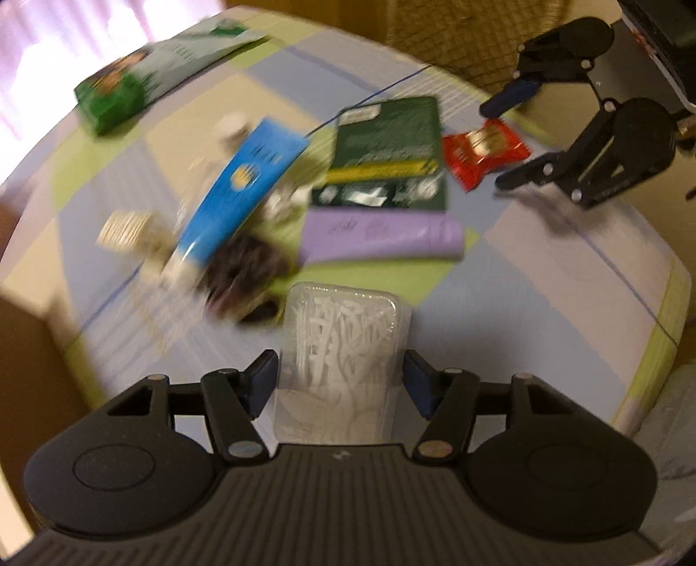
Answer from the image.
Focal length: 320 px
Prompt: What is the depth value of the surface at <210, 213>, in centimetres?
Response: 20.5 cm.

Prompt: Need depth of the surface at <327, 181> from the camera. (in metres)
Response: 0.241 m.

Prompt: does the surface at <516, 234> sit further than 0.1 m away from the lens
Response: Yes.

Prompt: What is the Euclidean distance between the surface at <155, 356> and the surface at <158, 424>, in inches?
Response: 6.6 in.

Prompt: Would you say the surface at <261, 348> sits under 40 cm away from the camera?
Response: Yes.

